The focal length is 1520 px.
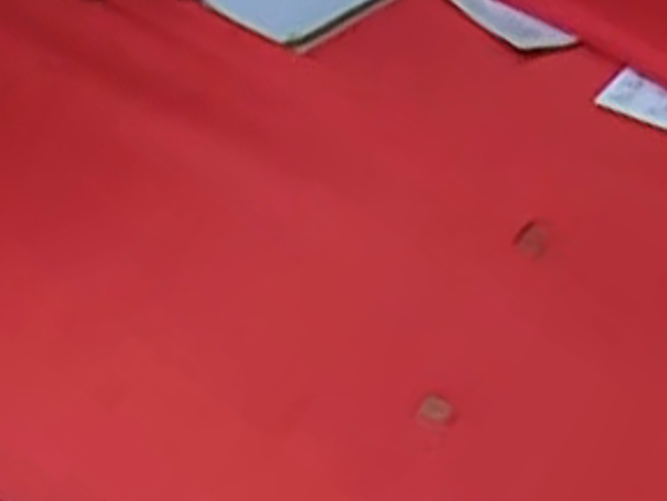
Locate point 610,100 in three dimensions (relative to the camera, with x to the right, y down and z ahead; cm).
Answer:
(12.5, -6.8, 68.5)

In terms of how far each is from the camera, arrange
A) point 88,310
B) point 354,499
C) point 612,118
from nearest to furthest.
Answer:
point 354,499
point 88,310
point 612,118

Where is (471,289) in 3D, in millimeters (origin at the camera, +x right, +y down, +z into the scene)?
(55, 15, 604)

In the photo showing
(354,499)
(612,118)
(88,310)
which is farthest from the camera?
(612,118)

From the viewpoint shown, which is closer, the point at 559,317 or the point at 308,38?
the point at 559,317

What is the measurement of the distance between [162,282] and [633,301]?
7.31 inches

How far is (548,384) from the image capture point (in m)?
0.568

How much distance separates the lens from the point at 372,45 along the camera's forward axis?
69.6cm

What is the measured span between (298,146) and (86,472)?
182 mm

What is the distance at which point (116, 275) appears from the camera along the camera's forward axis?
24.00 inches

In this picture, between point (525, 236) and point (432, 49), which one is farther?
point (432, 49)

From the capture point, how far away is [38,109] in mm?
675

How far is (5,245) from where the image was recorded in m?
0.617

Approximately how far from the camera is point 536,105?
26.98 inches

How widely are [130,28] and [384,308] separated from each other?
20.4cm

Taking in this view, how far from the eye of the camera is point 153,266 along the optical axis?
612mm

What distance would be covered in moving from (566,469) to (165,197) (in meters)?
0.208

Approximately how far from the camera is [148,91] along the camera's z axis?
0.682m

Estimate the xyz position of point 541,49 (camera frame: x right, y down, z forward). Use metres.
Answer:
(0.097, -0.094, 0.711)

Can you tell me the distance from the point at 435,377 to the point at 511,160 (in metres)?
0.128

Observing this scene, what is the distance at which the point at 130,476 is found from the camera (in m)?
0.546

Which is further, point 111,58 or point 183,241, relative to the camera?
point 111,58

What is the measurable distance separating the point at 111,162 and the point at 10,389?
4.89 inches
